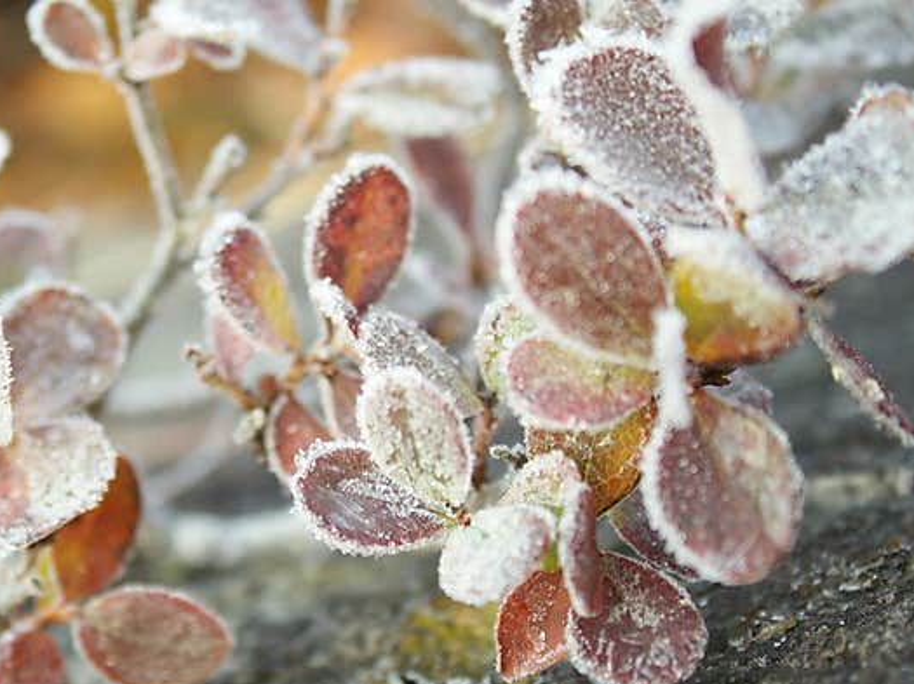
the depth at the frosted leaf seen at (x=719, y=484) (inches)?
roughly 5.9 in

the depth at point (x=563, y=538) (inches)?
roughly 6.0 in

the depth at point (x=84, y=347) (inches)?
roughly 7.1 in

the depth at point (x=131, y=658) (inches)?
roughly 7.5 in

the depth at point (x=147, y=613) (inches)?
roughly 7.4 in

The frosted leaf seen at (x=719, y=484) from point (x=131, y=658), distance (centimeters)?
roughly 5.8 cm

